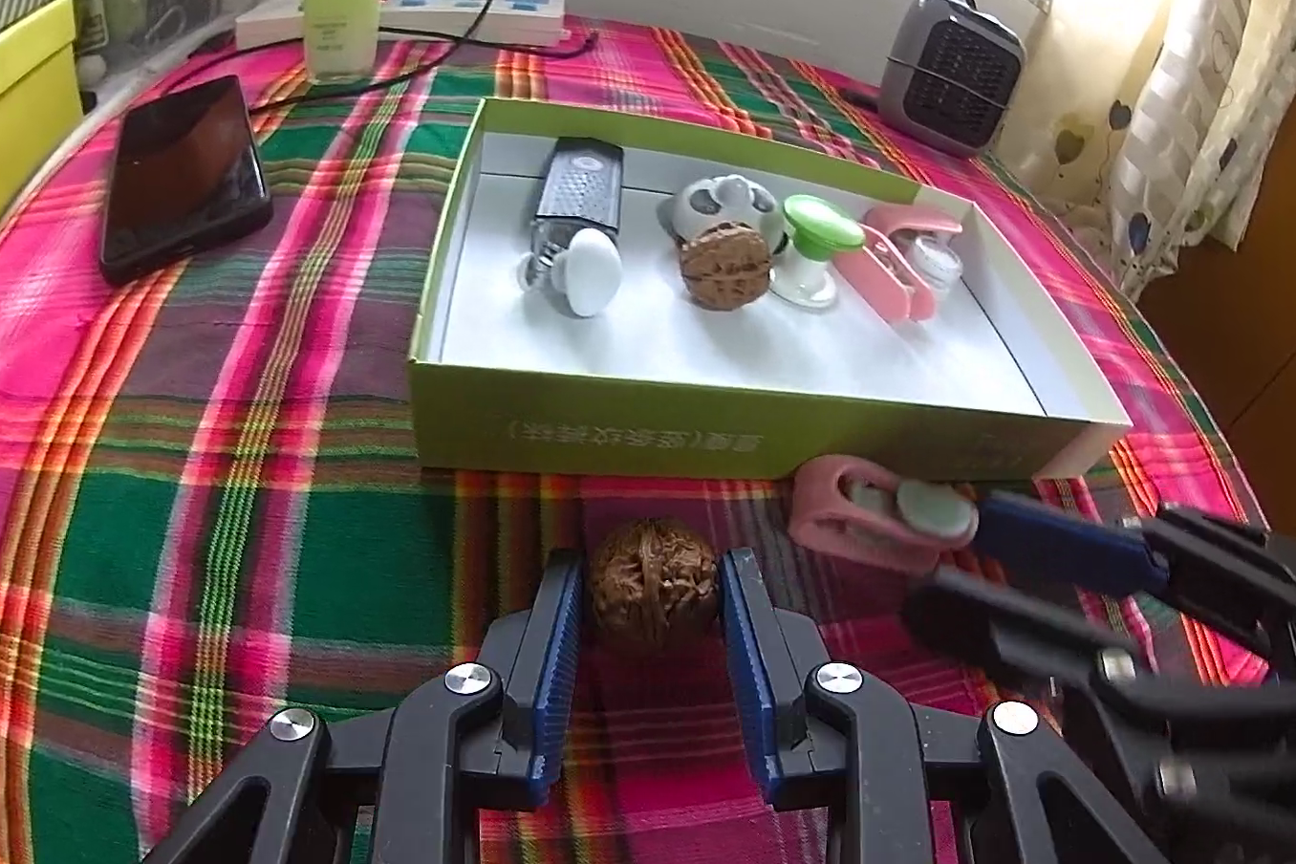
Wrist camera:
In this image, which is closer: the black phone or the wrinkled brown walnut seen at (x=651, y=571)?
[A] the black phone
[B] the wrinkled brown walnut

[B]

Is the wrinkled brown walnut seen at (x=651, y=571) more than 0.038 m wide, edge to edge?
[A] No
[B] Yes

[A]

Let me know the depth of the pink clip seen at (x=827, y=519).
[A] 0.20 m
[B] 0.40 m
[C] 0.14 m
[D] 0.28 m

[C]

